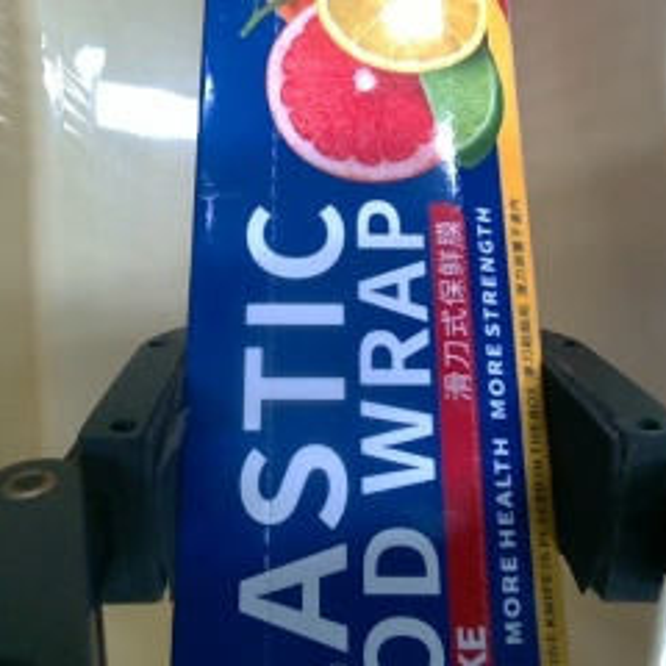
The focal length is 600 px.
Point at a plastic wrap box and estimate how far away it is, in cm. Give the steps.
Position in the image: (362, 417)
Endpoints: (187, 332), (539, 332)
Span in pixels = 539 - 187 = 352 px
Physical span ≈ 5.2 cm
Distance = focal length * physical span / span in pixels = 600 * 5.2 / 352 = 8.9 cm
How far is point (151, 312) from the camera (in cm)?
23.6
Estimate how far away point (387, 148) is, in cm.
9.3
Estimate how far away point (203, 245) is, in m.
0.090
